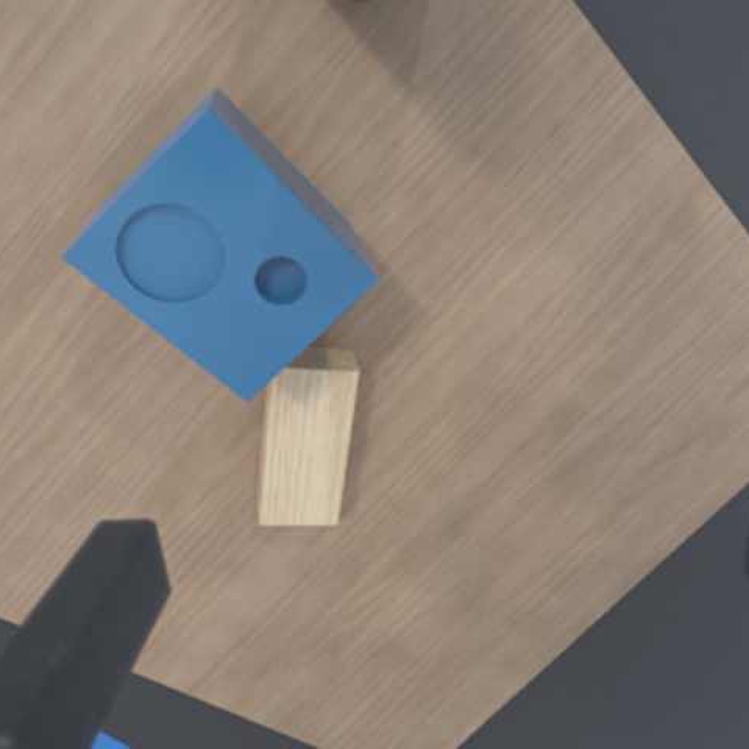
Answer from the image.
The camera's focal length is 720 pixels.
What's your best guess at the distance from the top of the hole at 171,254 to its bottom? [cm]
0.4
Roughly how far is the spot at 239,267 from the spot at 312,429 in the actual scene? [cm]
10.4
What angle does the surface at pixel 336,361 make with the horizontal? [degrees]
90
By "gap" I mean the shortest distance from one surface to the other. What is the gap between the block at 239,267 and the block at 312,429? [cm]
1.4
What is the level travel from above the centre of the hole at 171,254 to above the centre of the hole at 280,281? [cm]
3.3
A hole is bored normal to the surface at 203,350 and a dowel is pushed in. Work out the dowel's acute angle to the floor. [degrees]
90
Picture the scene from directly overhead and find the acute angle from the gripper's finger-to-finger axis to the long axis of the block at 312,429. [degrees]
78
